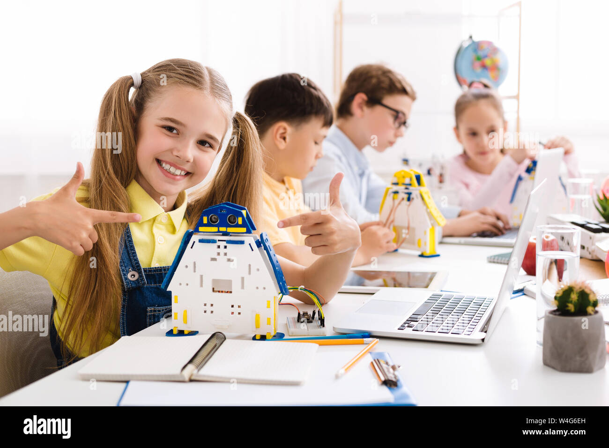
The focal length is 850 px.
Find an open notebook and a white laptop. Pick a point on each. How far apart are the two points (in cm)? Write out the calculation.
Open notebook: at (202, 360), depth ≈ 104.1 cm
White laptop: at (441, 304), depth ≈ 131.6 cm
Offset across the image ≈ 34.0 cm
Depth offset = 131.6 - 104.1 = 27.5 cm
Total distance = √(offset across the image² + depth offset²) = √(34.0² + 27.5²) = 43.7 cm
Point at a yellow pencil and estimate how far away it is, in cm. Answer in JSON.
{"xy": [332, 341], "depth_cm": 113.3}
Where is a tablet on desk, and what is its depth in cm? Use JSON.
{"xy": [393, 280], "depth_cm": 152.3}
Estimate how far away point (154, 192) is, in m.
1.424
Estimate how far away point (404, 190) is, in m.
1.838
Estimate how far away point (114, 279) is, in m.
1.278
